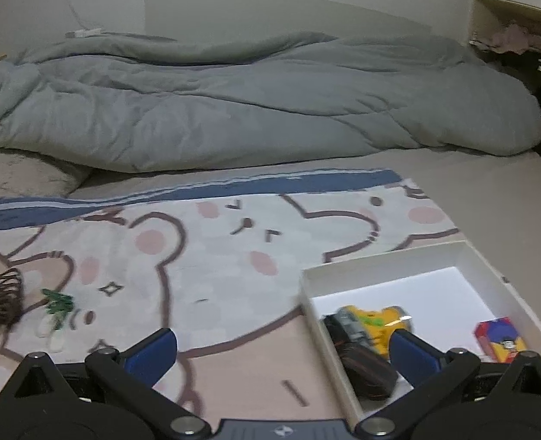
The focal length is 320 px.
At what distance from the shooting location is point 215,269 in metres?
0.424

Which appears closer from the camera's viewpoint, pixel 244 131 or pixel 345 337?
pixel 345 337

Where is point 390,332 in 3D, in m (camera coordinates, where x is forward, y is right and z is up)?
(0.295, 0.121, -0.112)

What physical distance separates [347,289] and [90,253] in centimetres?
37.5

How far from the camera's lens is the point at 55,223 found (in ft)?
1.550

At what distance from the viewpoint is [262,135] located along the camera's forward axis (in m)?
0.678

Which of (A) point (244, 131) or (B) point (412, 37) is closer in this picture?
(A) point (244, 131)

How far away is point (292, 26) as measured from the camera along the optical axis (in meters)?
1.035

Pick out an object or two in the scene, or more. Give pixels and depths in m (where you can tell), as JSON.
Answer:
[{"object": "cartoon-bear blanket", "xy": [197, 252], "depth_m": 0.444}, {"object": "grey duvet", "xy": [240, 114], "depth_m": 0.681}, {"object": "brown hair clip", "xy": [1, 302]}, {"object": "bed", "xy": [500, 218], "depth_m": 0.586}]

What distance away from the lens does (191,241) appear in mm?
456

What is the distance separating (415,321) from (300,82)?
1.995ft

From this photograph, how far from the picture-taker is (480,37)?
3.622 ft

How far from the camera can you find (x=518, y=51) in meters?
0.908

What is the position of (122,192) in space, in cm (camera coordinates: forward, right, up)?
(60.7, -29.9, 6.2)

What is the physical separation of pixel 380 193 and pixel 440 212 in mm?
121

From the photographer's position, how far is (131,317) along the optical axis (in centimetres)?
35.6

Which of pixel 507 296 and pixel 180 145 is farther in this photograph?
pixel 180 145

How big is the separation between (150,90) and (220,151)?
0.826ft
